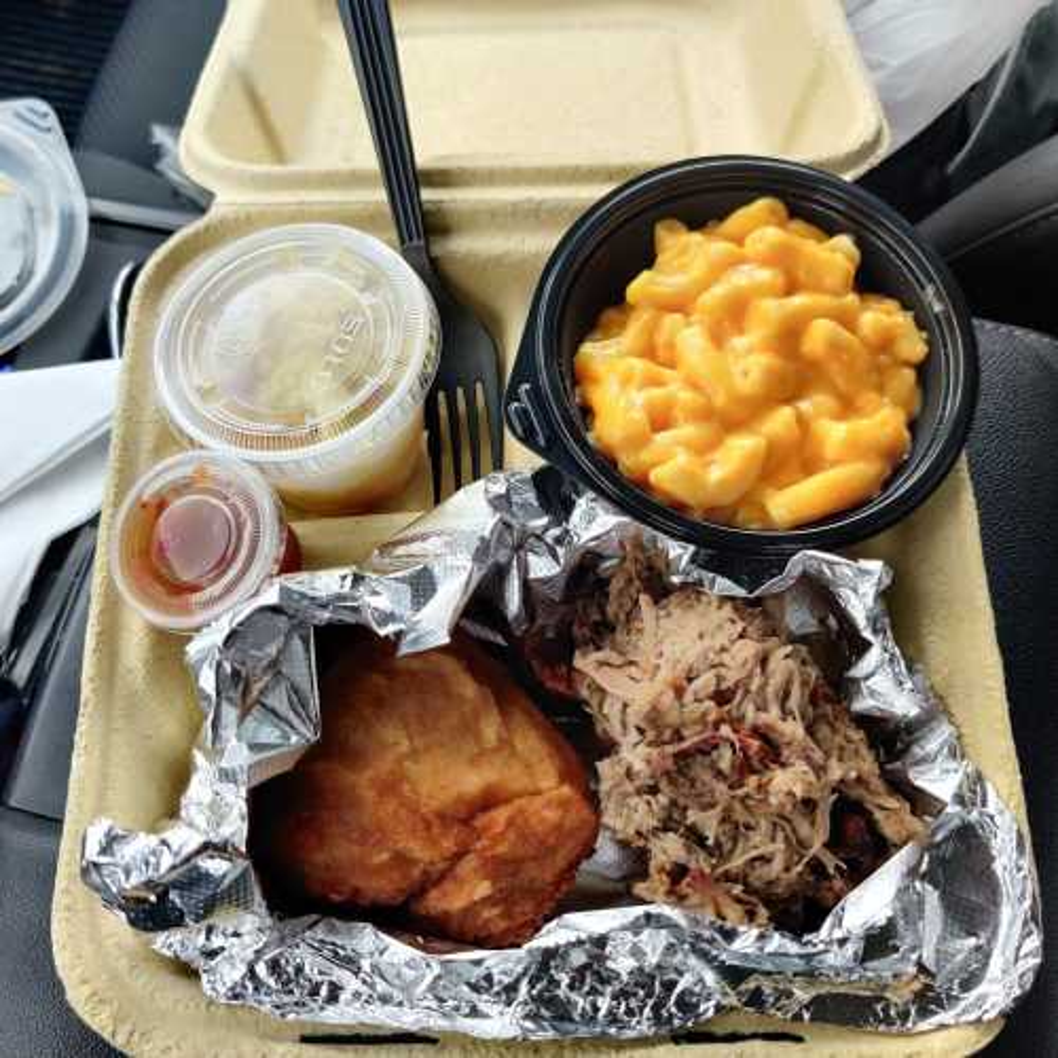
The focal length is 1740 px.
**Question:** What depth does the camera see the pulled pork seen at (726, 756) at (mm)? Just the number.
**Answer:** 396

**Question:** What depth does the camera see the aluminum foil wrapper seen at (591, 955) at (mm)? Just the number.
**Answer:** 380

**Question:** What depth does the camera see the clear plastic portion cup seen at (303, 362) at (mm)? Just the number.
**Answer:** 443

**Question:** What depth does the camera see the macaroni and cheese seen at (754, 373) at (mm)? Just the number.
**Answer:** 417

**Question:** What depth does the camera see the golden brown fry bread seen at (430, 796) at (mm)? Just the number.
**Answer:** 410

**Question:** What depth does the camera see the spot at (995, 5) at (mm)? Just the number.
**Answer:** 575

